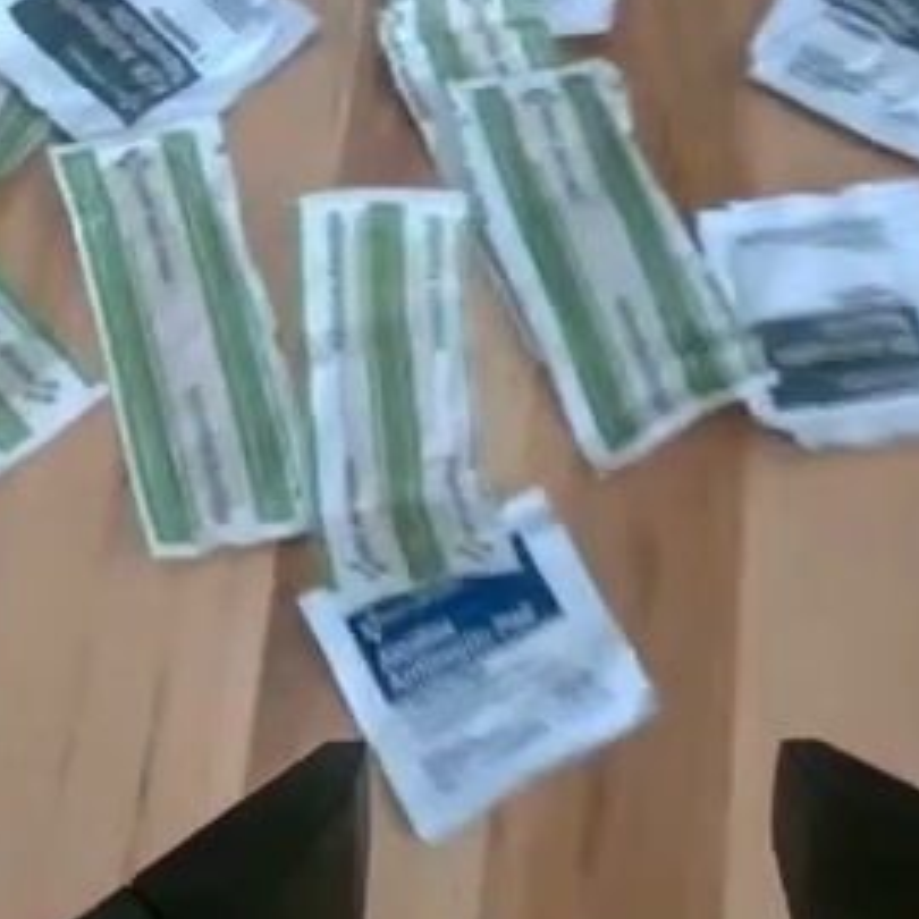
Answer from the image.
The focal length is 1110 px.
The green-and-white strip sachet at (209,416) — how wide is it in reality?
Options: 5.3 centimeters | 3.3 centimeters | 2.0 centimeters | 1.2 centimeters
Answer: 3.3 centimeters
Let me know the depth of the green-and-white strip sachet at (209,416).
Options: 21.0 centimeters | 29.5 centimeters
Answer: 21.0 centimeters
